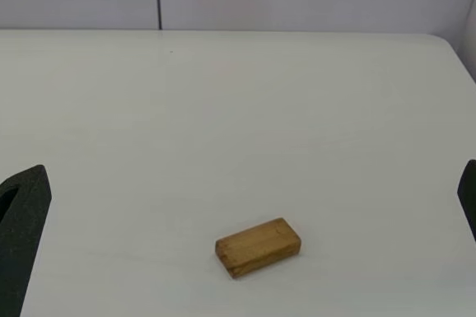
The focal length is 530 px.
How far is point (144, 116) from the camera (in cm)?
57.2
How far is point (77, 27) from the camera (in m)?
0.727
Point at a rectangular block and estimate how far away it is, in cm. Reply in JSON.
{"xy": [266, 243], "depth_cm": 40.3}
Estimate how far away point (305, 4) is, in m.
0.689
